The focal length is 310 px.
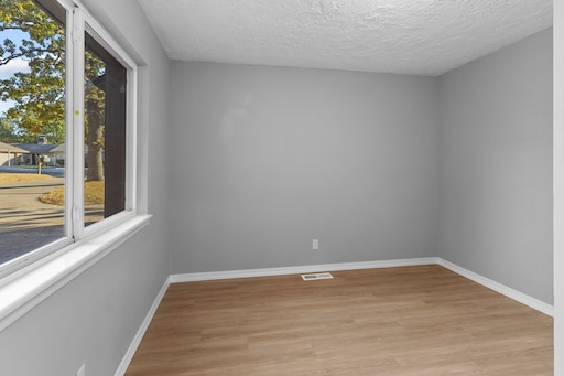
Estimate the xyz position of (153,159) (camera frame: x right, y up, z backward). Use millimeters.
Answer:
(-1132, 259, -2721)

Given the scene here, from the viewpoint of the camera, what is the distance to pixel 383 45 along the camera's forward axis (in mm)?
2975

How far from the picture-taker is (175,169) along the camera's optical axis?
11.4 ft

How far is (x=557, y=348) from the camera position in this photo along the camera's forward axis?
800 mm

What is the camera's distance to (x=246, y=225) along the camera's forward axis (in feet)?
12.0

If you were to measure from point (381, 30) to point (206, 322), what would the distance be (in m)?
2.92

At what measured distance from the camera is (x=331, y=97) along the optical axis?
146 inches

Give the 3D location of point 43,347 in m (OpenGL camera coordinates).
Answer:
(-0.87, -0.58, -1.17)

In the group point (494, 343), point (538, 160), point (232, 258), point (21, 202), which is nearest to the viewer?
point (21, 202)

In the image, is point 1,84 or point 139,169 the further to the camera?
point 139,169

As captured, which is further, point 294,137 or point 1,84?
point 294,137

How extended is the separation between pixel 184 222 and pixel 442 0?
319 cm

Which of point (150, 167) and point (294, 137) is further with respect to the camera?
point (294, 137)

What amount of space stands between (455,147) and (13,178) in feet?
13.4

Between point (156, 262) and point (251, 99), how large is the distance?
2.00m

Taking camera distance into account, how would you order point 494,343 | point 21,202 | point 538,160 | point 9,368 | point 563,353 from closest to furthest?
point 563,353 → point 9,368 → point 21,202 → point 494,343 → point 538,160

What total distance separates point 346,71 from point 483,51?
1.45 metres

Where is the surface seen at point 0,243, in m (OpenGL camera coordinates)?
(-0.98, -0.19, -1.10)

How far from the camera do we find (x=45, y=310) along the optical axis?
1.18m

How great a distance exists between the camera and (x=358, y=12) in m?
2.31

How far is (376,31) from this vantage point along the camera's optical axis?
8.69ft

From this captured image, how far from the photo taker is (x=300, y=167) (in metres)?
3.71

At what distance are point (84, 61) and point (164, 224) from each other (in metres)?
1.93
